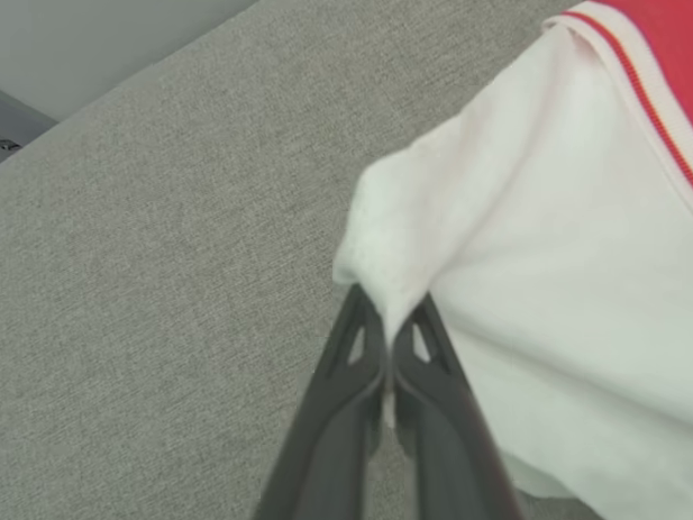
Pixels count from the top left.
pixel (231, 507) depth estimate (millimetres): 182
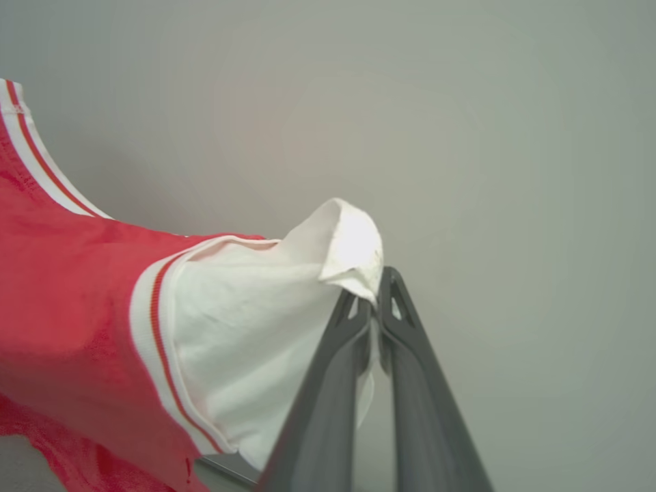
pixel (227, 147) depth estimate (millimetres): 281
